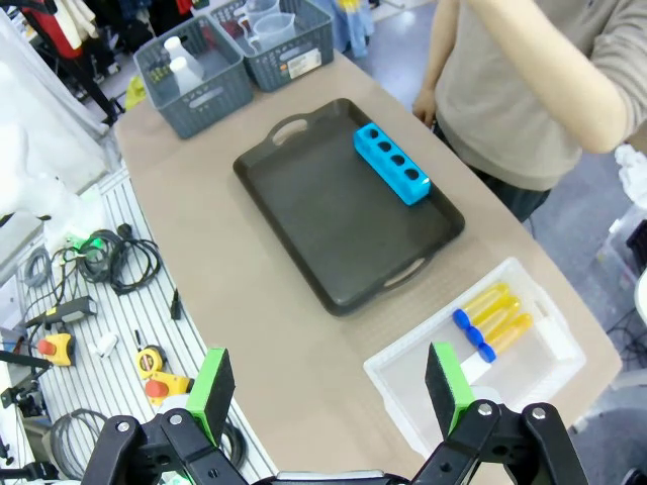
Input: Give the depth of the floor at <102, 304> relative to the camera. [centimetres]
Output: 82.3cm.
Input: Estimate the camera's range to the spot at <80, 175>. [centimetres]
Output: 182.4cm.
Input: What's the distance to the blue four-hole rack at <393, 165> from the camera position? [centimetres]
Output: 62.6cm.
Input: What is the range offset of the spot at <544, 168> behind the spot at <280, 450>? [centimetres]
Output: 11.6cm.
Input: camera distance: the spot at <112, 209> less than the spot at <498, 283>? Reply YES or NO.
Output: NO.
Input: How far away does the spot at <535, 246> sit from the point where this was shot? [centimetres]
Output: 59.7cm.
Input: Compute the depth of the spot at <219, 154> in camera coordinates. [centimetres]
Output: 76.9cm.
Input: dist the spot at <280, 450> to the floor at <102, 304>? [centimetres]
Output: 60.9cm.
